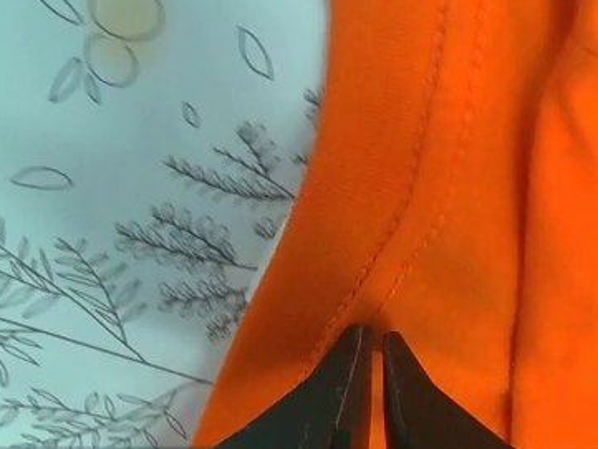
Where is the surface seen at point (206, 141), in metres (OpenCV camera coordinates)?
(-0.018, -0.016, 0.134)

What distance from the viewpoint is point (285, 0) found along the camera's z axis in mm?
123

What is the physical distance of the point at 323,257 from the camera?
0.453 ft

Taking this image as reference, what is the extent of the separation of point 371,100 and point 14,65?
0.067 meters

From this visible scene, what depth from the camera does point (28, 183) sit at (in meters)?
0.140

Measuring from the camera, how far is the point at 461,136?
0.128 m

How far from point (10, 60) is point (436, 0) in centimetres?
8.0

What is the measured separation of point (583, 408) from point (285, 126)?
9.6cm

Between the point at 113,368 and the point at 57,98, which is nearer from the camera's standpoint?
the point at 57,98

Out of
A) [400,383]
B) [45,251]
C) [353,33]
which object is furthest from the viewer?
[45,251]

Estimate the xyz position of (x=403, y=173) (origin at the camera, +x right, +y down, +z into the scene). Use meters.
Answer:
(0.021, -0.010, 0.131)

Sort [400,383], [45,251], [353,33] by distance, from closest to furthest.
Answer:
[400,383] < [353,33] < [45,251]

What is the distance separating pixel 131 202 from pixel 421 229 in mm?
61

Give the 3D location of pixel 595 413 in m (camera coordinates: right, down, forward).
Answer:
(0.072, 0.046, 0.147)

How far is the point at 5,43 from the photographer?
129 mm

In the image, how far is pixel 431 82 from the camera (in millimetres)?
124

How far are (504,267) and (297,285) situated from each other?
45mm

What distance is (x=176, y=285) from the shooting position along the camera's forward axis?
148 millimetres

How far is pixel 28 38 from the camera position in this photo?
0.420ft

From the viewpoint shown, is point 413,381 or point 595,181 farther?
point 595,181

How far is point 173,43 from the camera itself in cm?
12.7

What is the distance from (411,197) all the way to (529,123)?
28 mm

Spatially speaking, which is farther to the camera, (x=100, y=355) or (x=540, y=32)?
(x=100, y=355)
